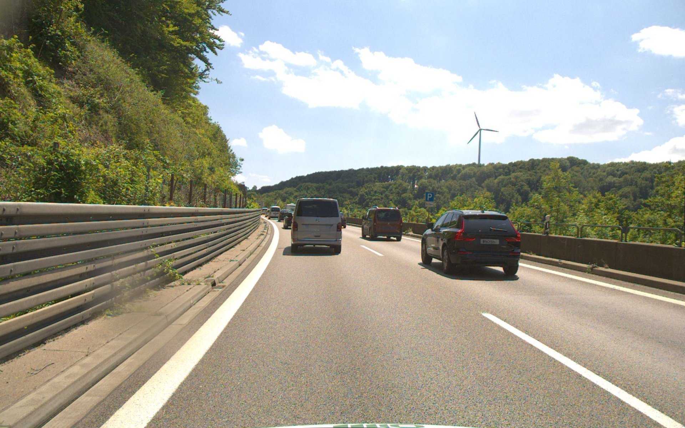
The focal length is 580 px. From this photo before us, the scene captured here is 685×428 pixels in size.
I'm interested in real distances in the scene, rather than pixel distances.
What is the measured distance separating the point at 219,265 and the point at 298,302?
556 centimetres

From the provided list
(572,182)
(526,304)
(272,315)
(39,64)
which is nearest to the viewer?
(272,315)

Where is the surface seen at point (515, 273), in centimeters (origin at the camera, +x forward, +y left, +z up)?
(1435, -416, -149)

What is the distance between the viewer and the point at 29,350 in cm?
545

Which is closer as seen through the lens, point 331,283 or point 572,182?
point 331,283

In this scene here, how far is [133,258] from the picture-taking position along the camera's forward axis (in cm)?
841

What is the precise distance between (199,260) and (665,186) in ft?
82.0

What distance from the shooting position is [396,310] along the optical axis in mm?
8972

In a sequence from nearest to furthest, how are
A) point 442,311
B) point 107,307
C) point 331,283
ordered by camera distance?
point 107,307 < point 442,311 < point 331,283

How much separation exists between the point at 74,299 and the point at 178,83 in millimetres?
39442

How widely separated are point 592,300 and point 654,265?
4351 millimetres

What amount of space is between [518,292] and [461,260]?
2395 mm

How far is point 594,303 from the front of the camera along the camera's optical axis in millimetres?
10208

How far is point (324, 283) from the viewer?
40.6ft

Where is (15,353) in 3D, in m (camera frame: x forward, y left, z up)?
(5.23, 3.02, -1.24)

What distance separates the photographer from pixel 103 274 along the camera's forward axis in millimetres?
7296

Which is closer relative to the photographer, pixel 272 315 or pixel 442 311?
pixel 272 315

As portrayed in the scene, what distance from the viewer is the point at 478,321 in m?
8.24

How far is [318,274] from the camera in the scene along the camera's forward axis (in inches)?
553

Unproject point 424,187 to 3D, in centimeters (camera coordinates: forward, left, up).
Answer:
(3850, -507, 149)

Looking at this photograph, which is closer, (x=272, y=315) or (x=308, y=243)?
(x=272, y=315)

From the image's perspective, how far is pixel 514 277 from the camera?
14.4 meters

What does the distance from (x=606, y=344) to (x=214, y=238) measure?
1150cm
